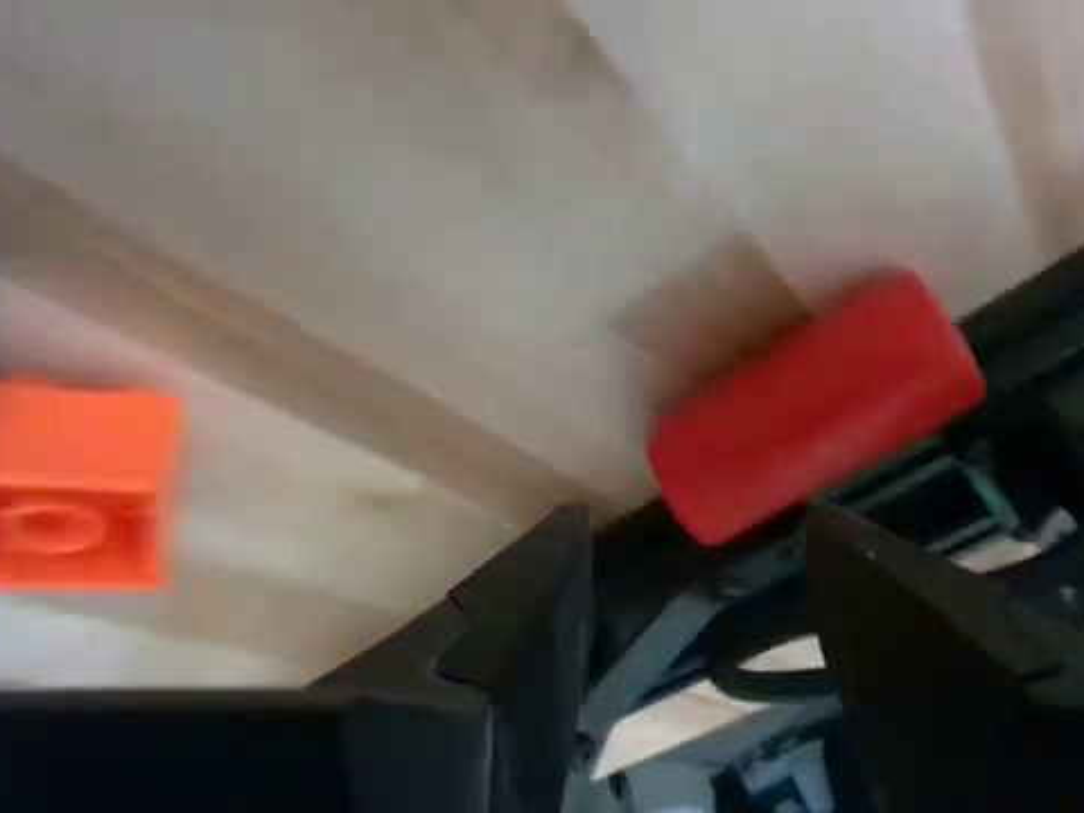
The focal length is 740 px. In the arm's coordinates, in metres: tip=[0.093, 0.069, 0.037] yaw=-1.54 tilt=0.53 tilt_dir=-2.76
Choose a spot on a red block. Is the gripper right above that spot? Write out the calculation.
Red block: pixel (807, 407)
Where the gripper would land: (641, 319)
Error right in the picture ~ 0.028 m
Error up in the picture ~ -0.010 m
Picture right, in the arm's axes = (cos(yaw), sin(yaw)) = (cos(-1.54), sin(-1.54)) = (0.031, -1.000)
Picture up, in the arm's axes = (-sin(yaw), cos(yaw)) = (1.000, 0.031)
Move = error right * picture right + error up * picture up = 0.028 * (0.031, -1.000) + (-0.010) * (1.000, 0.031) = (-0.009, -0.028) m
Target = tip + move = (0.093, 0.069) + (-0.009, -0.028) = (0.084, 0.041) m
Length of the move = sqrt((-0.009)**2 + (-0.028)**2) = 0.029 m
Lined up (within 0.02 m)? 0.029 >= 0.02, so no
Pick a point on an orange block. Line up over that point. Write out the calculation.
Orange block: pixel (39, 486)
Where the gripper would land: (641, 319)
Error right in the picture ~ -0.096 m
Error up in the picture ~ 0.006 m, ignoring height (the point only appears below the landing spot because of the viewpoint)
Picture right, in the arm's axes = (cos(yaw), sin(yaw)) = (cos(-1.54), sin(-1.54)) = (0.031, -1.000)
Picture up, in the arm's axes = (-sin(yaw), cos(yaw)) = (1.000, 0.031)
Move = error right * picture right + error up * picture up = -0.096 * (0.031, -1.000) + 0.006 * (1.000, 0.031) = (0.003, 0.096) m
Target = tip + move = (0.093, 0.069) + (0.003, 0.096) = (0.096, 0.165) m
Length of the move = sqrt(0.003**2 + 0.096**2) = 0.096 m
Already lined up (within 0.02 m)? 0.096 >= 0.02, so no
